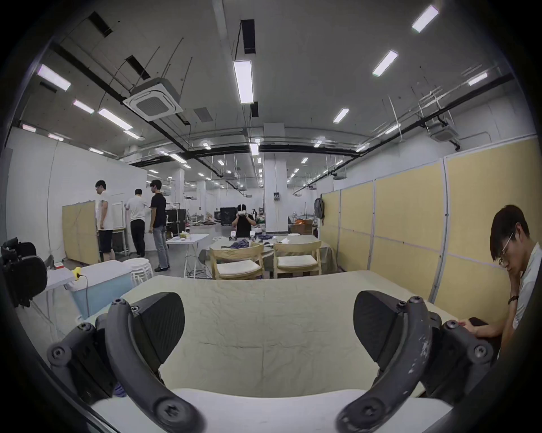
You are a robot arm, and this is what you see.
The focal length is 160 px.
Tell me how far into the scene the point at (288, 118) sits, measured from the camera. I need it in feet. 21.2
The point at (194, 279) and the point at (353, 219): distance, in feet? 7.1
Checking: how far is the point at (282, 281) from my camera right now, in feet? 4.0
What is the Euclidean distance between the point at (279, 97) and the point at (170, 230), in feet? 22.3
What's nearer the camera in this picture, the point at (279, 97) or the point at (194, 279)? point at (194, 279)
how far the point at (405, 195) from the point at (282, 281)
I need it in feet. 4.5
